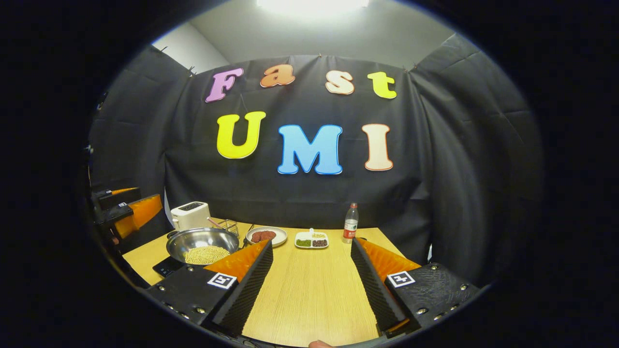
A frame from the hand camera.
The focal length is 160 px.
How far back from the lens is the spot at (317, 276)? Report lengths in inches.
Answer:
17.5 in.
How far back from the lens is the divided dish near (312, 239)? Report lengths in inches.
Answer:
27.6 in.
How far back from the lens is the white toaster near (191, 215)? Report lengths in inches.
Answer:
21.6 in.
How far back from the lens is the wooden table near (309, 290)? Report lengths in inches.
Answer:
14.5 in.
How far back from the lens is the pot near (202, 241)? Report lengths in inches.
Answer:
18.0 in.
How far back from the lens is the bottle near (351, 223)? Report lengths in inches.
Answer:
26.4 in.
